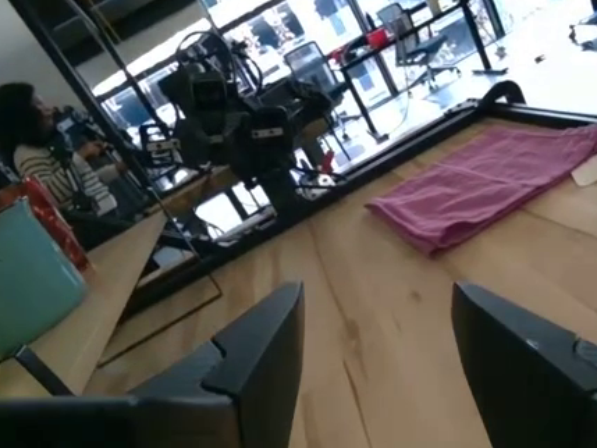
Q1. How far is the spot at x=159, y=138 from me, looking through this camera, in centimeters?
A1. 59.3 cm

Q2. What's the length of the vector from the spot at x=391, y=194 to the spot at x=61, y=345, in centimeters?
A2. 44.5 cm

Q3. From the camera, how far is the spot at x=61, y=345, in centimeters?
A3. 35.5 cm

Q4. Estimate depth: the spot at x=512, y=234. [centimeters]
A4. 41.3 cm

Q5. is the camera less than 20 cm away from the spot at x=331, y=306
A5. No

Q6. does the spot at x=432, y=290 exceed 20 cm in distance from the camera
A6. Yes

